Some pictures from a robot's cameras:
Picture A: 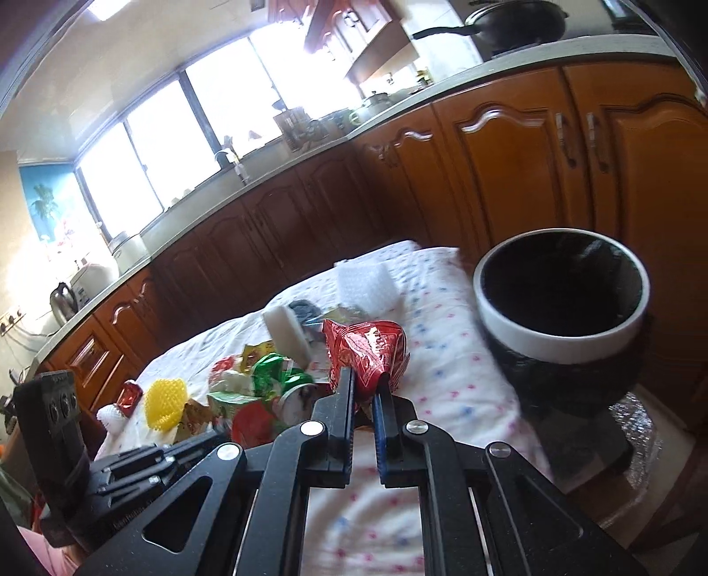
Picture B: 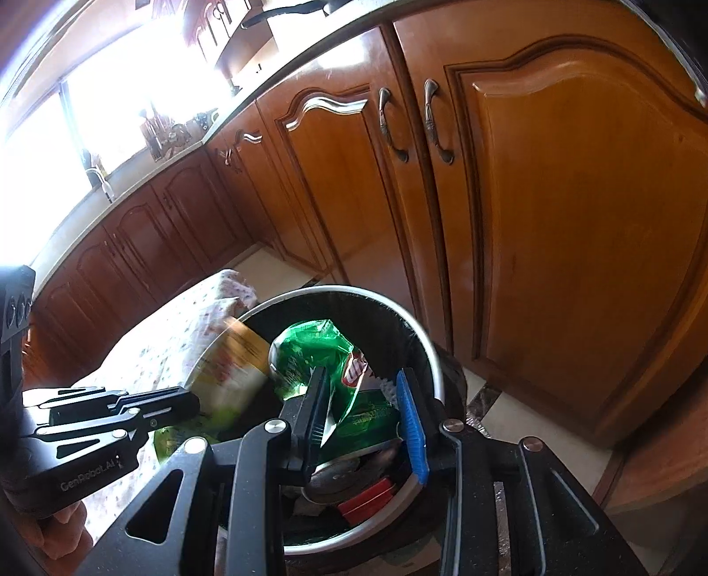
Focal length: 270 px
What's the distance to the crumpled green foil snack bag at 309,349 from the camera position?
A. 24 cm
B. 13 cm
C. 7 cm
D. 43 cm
B
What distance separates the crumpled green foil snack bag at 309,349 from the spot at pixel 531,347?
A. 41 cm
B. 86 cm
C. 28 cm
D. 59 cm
A
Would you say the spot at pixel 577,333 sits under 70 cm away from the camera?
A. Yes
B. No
A
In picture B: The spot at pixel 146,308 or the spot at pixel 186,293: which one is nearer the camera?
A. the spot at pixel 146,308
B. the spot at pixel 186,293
B
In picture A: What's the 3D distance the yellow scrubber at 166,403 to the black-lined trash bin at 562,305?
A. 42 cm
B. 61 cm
B
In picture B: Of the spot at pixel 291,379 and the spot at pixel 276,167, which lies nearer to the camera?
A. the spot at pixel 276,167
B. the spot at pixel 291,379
B
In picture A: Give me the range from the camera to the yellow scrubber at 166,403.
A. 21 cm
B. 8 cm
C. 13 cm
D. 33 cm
D
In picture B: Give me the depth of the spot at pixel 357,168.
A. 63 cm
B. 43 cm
B
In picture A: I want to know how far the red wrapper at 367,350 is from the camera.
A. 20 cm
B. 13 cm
B
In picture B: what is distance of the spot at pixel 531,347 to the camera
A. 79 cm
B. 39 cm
B
